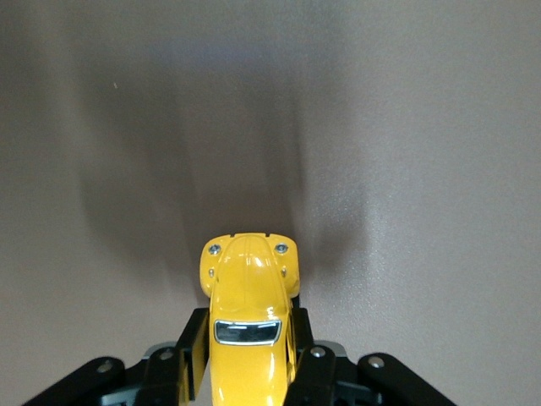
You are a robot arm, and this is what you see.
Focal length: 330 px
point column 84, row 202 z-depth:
16.9 cm
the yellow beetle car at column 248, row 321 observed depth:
13.4 cm
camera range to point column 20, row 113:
16.2 cm
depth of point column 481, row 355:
17.0 cm
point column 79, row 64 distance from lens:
15.5 cm
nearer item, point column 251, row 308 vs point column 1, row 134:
point column 251, row 308
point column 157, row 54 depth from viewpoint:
15.2 cm
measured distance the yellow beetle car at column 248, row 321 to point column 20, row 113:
15.1 cm
